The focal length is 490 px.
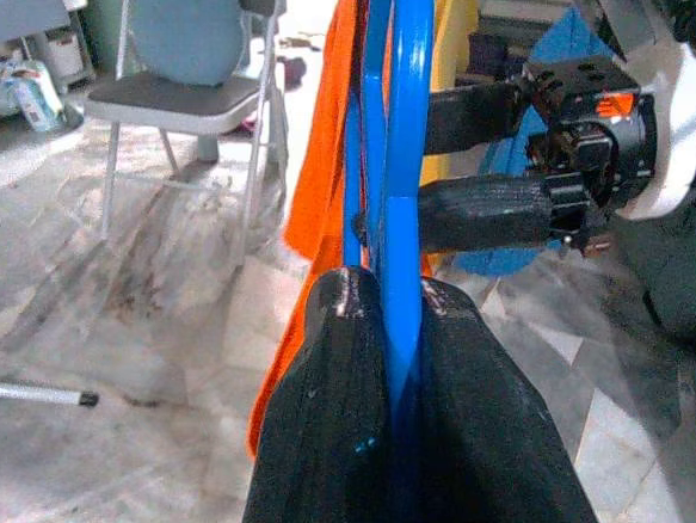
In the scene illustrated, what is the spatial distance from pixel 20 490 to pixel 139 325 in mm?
391

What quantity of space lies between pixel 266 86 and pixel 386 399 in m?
1.35

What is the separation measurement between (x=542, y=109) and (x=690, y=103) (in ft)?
0.14

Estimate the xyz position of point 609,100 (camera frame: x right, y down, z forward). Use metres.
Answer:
(0.082, -0.051, 0.150)

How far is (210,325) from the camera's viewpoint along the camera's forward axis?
1143mm

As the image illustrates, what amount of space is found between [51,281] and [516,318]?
3.926 ft

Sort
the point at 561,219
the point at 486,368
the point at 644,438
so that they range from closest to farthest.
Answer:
the point at 486,368, the point at 561,219, the point at 644,438

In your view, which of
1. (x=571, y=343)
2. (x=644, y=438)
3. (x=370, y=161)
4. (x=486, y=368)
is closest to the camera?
(x=486, y=368)

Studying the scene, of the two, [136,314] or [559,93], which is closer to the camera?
[559,93]

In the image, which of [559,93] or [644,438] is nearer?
[559,93]

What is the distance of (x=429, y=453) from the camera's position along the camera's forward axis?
64mm

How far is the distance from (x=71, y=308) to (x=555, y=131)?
4.056 feet

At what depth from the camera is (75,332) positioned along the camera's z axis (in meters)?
1.09

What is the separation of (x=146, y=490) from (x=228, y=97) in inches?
35.74

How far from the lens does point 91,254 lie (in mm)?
1307

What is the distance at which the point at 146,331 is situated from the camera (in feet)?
3.64

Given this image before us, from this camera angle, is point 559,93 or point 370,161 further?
point 559,93

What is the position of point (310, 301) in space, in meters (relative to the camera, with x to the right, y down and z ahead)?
(-0.006, 0.007, 0.084)

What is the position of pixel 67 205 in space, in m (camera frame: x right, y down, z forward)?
(-0.861, -0.171, 1.482)

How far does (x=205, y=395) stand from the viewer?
991mm

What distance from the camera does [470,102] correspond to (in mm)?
179

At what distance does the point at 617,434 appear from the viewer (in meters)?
1.01

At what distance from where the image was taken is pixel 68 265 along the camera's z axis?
4.150 feet
